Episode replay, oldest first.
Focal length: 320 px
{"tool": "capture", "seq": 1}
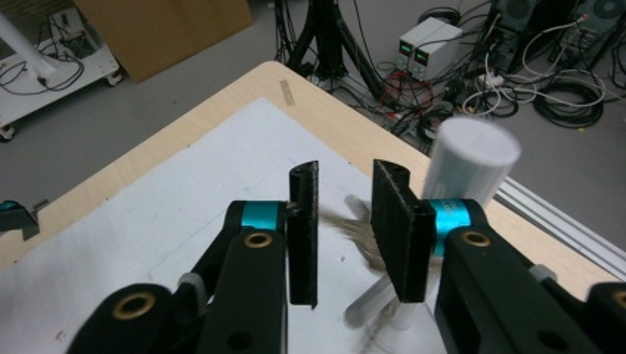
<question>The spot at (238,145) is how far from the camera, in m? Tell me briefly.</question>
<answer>Roughly 0.448 meters from the viewpoint.</answer>
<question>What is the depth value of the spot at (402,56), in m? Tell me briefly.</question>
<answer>The spot at (402,56) sits about 1.370 meters away.</answer>
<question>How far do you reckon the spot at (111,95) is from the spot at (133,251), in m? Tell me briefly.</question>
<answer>Somewhere around 1.621 meters.</answer>
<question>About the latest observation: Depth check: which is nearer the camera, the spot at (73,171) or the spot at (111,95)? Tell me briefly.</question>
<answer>The spot at (73,171) is closer to the camera.</answer>
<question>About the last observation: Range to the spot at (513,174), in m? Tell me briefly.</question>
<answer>The depth is 1.091 meters.</answer>
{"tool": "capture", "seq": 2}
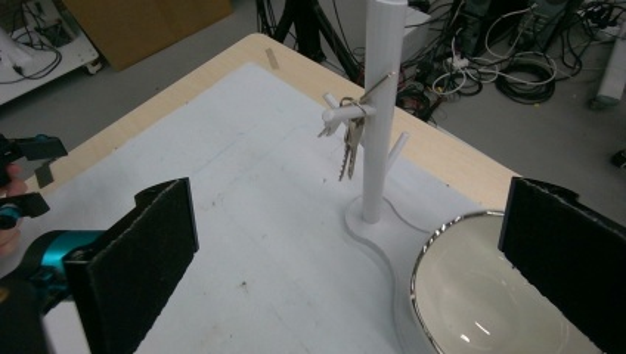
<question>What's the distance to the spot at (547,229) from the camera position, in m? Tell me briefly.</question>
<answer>The camera is 0.077 meters from the spot at (547,229).</answer>
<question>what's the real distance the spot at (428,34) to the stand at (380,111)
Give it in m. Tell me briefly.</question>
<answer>Close to 1.564 meters.</answer>
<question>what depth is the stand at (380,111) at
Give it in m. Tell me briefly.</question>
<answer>It's roughly 0.205 meters from the lens.</answer>
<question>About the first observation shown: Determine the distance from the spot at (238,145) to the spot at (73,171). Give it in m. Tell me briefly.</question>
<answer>I'd say 1.334 meters.</answer>
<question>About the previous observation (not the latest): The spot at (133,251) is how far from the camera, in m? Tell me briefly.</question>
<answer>The spot at (133,251) sits about 0.378 meters away.</answer>
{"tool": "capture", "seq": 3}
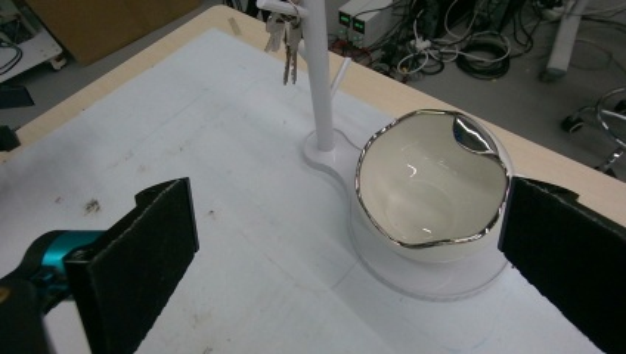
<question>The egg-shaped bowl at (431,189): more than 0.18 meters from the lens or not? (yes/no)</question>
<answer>Yes.</answer>
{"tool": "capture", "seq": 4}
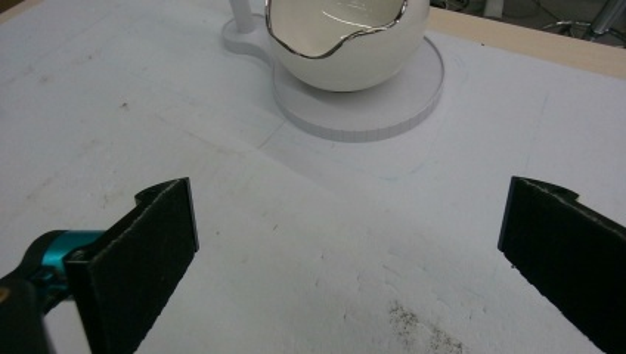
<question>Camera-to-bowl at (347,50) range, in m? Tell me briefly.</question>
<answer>Roughly 0.226 meters from the viewpoint.</answer>
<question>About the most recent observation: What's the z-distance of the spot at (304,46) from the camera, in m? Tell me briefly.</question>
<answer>Roughly 0.317 meters.</answer>
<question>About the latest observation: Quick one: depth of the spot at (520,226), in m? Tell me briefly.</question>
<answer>Looks like 0.086 meters.</answer>
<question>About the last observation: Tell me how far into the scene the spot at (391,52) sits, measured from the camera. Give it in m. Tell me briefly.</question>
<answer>Looks like 0.237 meters.</answer>
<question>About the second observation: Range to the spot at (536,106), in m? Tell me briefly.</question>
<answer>The depth is 1.263 meters.</answer>
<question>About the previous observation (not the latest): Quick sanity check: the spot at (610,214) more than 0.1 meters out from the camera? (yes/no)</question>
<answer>Yes.</answer>
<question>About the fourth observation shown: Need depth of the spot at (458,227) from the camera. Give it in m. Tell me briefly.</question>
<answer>0.231 meters, roughly.</answer>
